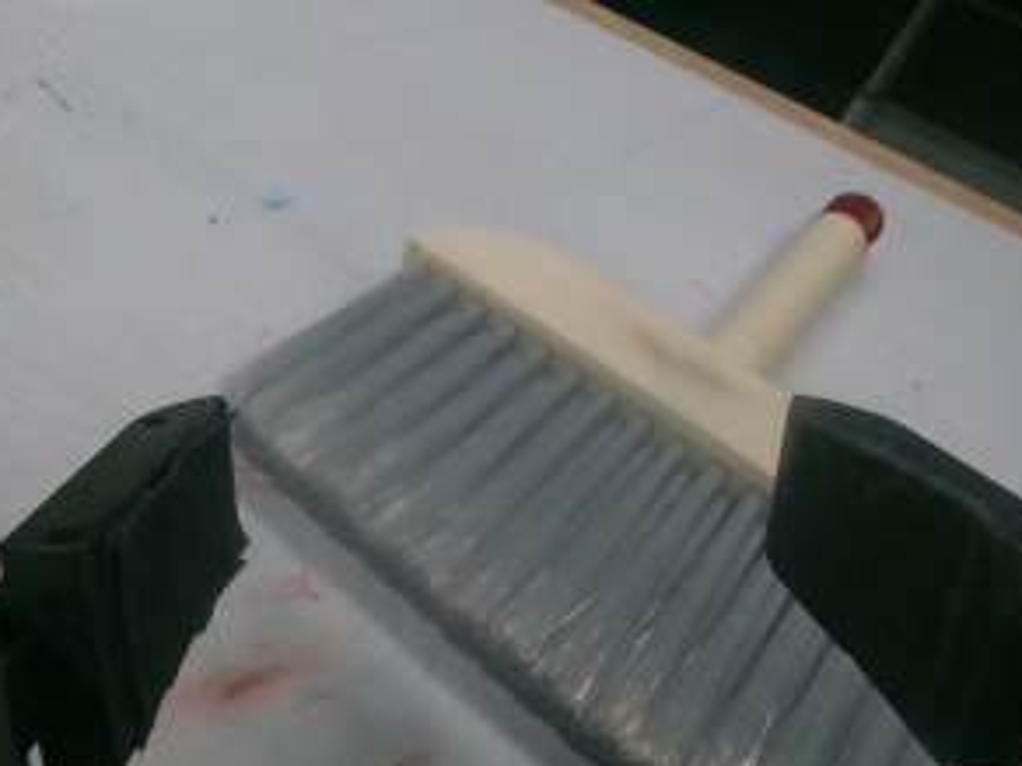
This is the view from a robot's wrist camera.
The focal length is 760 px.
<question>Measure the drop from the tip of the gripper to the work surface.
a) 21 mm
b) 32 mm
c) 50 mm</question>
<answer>c) 50 mm</answer>
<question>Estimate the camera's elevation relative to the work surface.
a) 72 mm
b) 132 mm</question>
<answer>b) 132 mm</answer>
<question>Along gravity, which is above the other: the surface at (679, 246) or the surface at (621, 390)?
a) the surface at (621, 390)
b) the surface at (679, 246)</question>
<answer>a) the surface at (621, 390)</answer>
